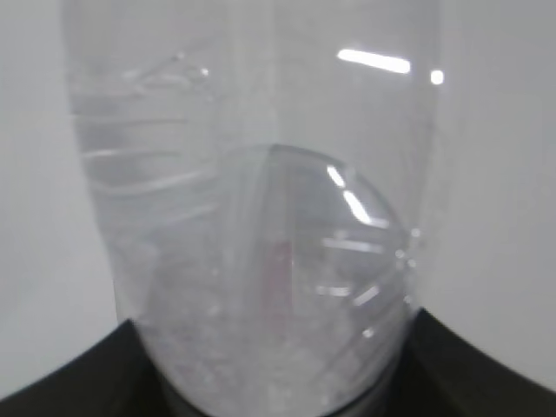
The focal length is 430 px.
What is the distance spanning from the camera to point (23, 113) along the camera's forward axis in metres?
0.304

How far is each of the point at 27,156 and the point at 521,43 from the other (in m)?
0.393

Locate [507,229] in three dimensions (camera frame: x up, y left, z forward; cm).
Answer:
(-3.1, -18.9, 35.6)

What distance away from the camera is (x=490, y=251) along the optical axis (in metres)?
0.355

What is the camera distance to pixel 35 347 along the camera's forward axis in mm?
318

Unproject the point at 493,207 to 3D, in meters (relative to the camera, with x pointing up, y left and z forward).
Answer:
(-0.012, -0.176, 0.355)

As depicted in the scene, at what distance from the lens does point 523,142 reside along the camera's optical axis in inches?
13.98

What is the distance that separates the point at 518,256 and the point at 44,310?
38.2 centimetres

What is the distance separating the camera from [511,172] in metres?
0.356

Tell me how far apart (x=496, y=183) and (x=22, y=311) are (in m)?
0.376

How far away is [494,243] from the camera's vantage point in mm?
356

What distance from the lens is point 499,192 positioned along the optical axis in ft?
1.168

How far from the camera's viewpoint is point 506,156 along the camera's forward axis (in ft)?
1.168

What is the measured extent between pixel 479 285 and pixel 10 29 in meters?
0.400

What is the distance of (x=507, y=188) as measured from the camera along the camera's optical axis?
0.356 m

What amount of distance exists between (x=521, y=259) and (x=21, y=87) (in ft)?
1.340

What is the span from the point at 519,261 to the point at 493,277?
0.027 m

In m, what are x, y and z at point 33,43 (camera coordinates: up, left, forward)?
(0.109, 0.179, 0.313)
